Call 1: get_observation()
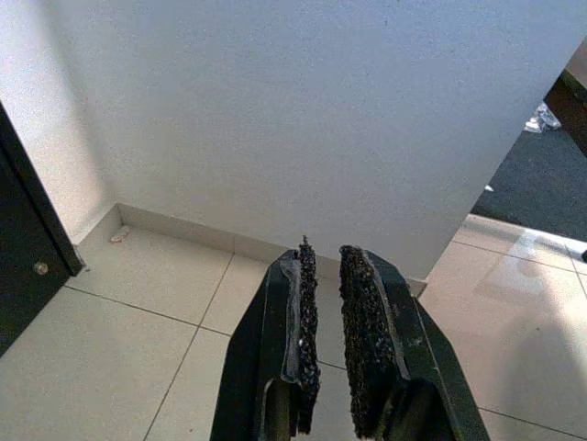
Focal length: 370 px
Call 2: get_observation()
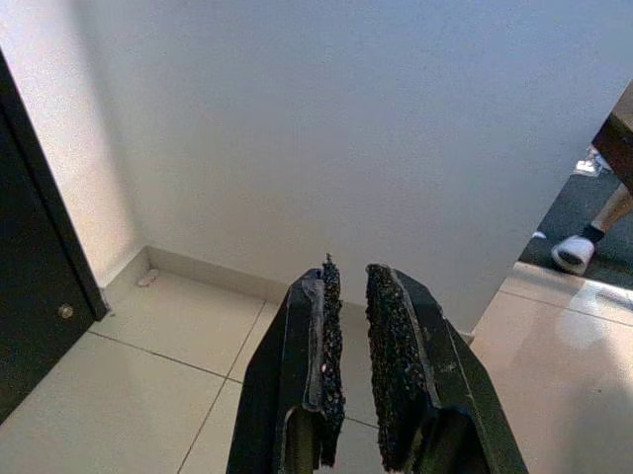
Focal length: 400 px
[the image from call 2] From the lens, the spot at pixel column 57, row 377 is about 89.6 centimeters away.
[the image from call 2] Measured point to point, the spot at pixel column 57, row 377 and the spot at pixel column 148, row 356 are 19.3 centimeters apart.
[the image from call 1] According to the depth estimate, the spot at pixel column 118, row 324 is 90.3 centimeters from the camera.
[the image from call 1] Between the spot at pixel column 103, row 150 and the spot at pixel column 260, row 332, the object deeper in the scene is the spot at pixel column 103, row 150.
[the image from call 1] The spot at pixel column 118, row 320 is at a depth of 91.2 centimeters.
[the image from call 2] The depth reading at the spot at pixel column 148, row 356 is 94.5 centimeters.
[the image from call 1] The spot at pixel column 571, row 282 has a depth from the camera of 111.0 centimeters.
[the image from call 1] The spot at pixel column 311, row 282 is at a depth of 8.8 centimeters.
